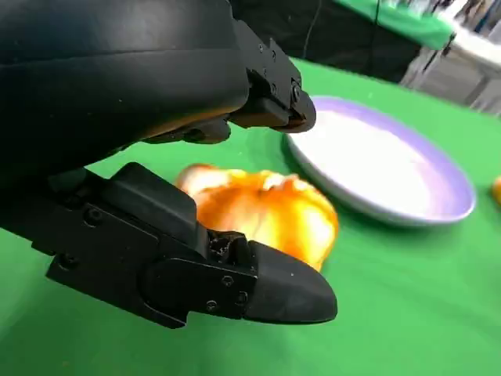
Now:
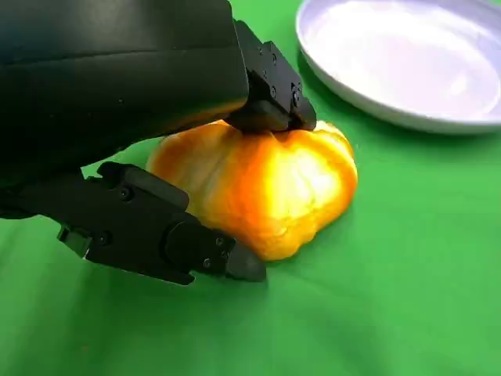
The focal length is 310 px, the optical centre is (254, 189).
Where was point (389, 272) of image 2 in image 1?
[342, 326]
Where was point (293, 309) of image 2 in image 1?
[265, 346]
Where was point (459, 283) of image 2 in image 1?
[394, 341]
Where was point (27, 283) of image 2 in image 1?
[11, 291]
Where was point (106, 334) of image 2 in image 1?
[88, 350]
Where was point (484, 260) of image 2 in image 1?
[412, 326]
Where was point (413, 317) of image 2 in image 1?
[361, 365]
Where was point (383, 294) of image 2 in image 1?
[338, 343]
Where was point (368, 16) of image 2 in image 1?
[330, 130]
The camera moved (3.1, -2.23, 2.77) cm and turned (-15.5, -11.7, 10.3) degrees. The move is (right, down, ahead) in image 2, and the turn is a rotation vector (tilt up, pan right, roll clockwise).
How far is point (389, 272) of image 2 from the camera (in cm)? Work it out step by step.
Match in image 1: (342, 326)
Lens distortion: small
Corrected for the turn = (342, 326) rotated by (15.5, 11.7, -10.3) degrees = (423, 219)
Disparity in y = 219 - 272 = -53 px
Pixels from centre = 219 - 189 = 30 px
Depth = (focal length * move down - pixels from centre * move ahead) / disparity = (310 * (-2.23) - 30 * 2.77) / (-53) = (-691.3 - 83.1) / (-53) = -774.4 / (-53) = 14.6 cm
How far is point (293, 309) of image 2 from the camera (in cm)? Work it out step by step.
Match in image 1: (265, 346)
Lens distortion: small
Corrected for the turn = (265, 346) rotated by (15.5, 11.7, -10.3) degrees = (345, 245)
Disparity in y = 245 - 309 = -64 px
Pixels from centre = 245 - 189 = 56 px
Depth = (focal length * move down - pixels from centre * move ahead) / disparity = (310 * (-2.23) - 56 * 2.77) / (-64) = (-691.3 - 155.12) / (-64) = -846.42 / (-64) = 13.2 cm
